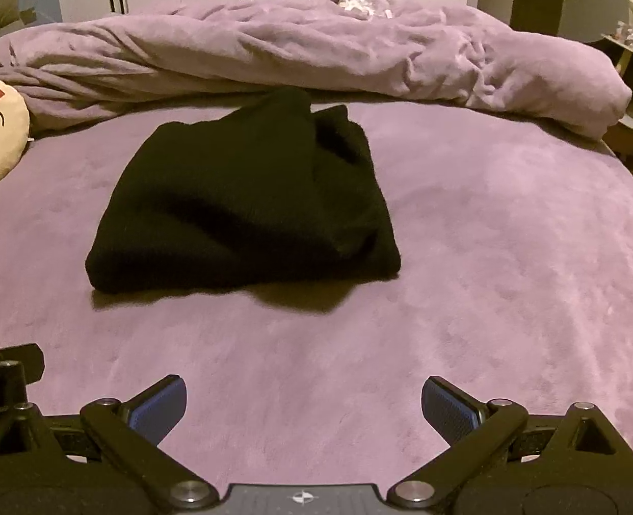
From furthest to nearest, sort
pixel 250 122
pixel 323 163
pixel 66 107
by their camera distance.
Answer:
pixel 66 107 > pixel 250 122 > pixel 323 163

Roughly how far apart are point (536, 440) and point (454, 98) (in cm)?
71.6

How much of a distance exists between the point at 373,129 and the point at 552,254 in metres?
0.335

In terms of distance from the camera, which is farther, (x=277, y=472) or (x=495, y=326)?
(x=495, y=326)

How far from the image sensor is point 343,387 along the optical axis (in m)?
0.266

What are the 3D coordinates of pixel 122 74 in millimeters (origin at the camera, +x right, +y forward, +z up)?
(-390, 642, 384)

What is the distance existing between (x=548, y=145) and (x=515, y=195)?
0.717 ft

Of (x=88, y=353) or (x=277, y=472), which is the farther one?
(x=88, y=353)

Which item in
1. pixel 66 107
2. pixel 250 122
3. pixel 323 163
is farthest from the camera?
pixel 66 107

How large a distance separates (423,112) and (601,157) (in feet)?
1.205

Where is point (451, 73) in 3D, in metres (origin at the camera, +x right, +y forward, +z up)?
(0.252, 0.622, 0.347)

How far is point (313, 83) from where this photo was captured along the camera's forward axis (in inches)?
25.70

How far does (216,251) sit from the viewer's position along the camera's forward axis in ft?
1.033

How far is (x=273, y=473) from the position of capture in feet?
0.712

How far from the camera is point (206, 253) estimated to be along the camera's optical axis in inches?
12.32

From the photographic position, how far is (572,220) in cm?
41.7

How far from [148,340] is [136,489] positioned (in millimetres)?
270

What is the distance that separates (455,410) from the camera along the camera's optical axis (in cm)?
9.9

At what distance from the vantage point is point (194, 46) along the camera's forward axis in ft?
1.985

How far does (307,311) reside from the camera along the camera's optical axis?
319mm

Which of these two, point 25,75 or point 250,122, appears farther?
point 25,75

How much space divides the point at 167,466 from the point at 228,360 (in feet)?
0.759

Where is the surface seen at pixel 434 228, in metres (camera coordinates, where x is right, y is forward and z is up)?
(0.128, 0.401, 0.033)
